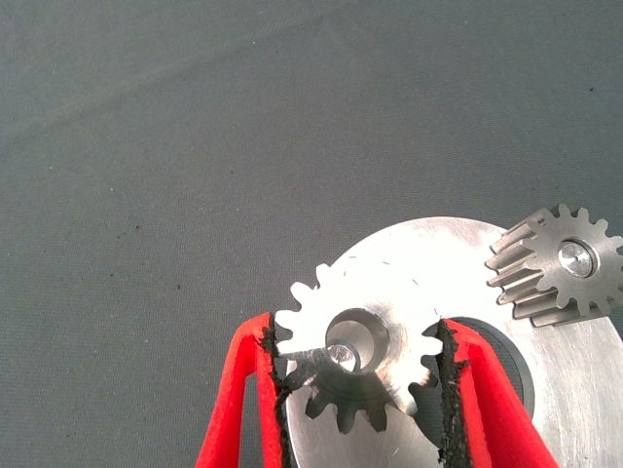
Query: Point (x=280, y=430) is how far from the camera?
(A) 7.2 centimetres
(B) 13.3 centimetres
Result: A
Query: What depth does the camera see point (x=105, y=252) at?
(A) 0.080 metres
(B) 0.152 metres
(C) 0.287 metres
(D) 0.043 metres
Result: B
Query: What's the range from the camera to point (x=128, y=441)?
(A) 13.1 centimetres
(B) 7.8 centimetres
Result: A
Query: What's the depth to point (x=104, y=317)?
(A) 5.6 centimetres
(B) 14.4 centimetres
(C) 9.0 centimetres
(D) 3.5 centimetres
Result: B
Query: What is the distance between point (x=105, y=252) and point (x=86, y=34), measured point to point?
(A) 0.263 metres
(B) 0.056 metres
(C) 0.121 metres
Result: C
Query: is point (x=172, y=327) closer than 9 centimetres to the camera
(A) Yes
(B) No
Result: B
